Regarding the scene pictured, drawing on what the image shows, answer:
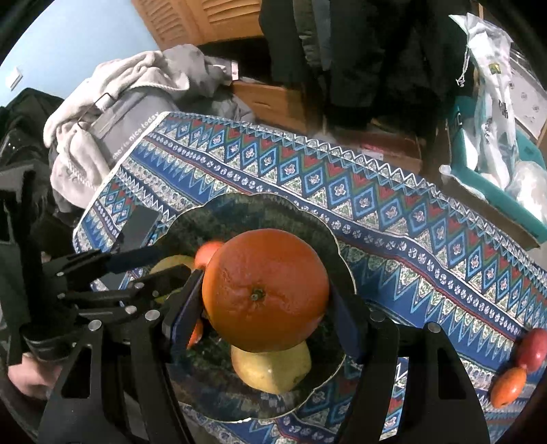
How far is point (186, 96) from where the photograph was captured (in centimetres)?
58.2

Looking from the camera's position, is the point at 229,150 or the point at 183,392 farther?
the point at 229,150

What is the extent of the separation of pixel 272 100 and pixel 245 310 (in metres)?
0.77

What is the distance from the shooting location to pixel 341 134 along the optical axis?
0.63m

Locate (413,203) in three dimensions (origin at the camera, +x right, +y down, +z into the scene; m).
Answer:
(0.169, -0.021, 0.196)

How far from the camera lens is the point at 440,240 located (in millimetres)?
171

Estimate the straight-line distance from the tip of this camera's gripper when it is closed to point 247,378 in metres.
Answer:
0.09

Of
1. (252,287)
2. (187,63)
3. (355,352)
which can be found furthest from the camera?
(187,63)

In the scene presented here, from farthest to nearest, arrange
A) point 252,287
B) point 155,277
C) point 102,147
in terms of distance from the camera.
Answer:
point 102,147 → point 155,277 → point 252,287

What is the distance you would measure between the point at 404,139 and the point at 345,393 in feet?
2.16

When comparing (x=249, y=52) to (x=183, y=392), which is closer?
(x=183, y=392)

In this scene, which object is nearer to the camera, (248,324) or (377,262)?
(248,324)

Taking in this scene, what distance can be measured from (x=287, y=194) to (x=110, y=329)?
23.9 centimetres

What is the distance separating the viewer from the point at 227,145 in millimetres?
327

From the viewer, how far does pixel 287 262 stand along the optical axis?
0.09 m

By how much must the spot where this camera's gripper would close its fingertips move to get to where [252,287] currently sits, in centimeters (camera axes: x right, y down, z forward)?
(-0.6, -0.9, -4.6)

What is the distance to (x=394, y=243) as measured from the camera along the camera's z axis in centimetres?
18.7

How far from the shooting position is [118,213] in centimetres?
34.9

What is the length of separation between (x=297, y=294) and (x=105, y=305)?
0.381 feet

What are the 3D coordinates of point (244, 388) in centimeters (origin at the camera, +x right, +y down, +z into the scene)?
(-2.1, 18.1, 17.6)

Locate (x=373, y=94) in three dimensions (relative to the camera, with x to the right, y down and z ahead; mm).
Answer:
(229, -267, 343)

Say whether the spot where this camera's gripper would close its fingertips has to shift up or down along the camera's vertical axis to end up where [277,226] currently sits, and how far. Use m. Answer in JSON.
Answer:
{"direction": "up", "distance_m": 0.029}

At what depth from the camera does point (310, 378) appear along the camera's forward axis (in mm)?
134

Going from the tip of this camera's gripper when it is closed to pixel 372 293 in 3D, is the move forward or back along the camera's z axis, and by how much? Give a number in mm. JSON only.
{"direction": "forward", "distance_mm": 43}

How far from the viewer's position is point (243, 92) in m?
0.73

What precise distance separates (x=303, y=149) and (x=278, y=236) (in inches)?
8.39

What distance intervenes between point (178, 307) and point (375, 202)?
0.23m
